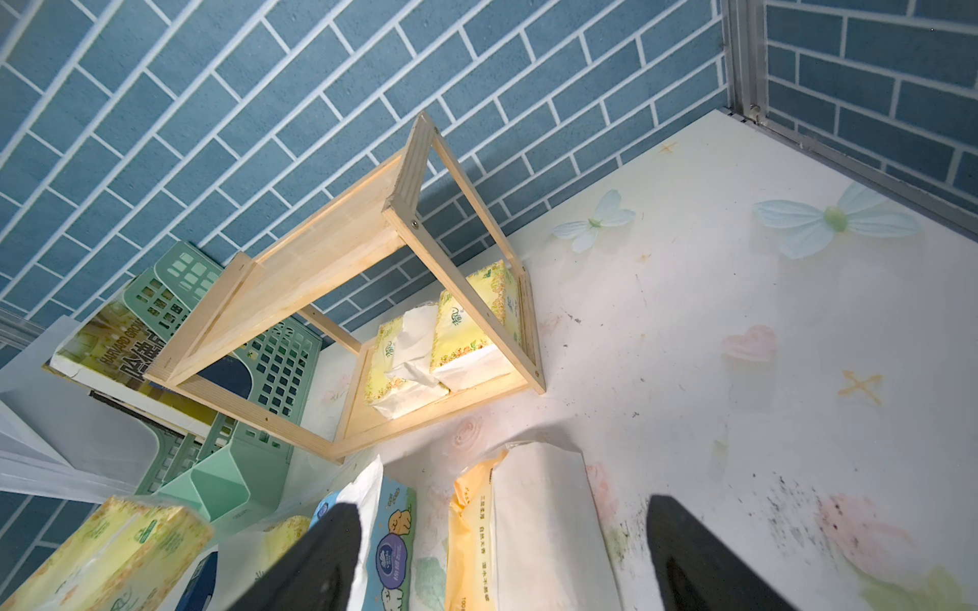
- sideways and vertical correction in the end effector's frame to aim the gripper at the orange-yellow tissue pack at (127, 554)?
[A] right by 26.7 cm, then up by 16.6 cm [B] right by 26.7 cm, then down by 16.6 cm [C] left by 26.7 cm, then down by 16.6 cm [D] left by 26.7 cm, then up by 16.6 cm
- [C] left by 26.7 cm, then down by 16.6 cm
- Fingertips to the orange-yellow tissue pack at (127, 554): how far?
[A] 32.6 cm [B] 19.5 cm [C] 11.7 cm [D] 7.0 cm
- [A] 32.6 cm
